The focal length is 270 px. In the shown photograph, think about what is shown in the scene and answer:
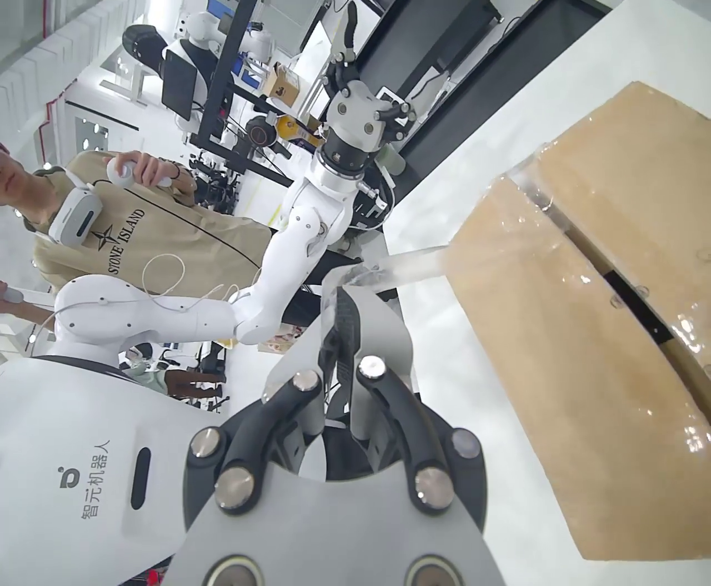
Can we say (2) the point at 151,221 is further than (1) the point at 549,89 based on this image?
Yes

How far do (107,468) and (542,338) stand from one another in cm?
45.8

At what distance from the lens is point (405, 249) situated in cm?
60.5

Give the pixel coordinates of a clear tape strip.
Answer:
[400, 267]

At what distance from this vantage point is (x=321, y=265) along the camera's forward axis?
106.7cm

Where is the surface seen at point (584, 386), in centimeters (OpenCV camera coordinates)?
(18.1, 7.7, 19.8)

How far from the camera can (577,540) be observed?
179mm

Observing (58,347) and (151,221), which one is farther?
(151,221)

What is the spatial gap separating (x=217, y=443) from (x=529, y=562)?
474 millimetres

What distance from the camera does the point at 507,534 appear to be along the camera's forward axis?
0.339 metres

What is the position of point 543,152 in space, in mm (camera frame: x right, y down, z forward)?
(187, -131, 249)

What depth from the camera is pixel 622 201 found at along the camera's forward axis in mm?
197

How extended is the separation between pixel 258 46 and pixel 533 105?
4.653 ft

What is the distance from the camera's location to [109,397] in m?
0.312

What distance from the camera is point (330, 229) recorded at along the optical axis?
1.386 feet

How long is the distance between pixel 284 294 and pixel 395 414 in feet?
1.454

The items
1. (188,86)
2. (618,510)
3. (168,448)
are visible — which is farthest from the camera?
(188,86)

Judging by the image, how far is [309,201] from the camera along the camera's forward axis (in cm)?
40.2
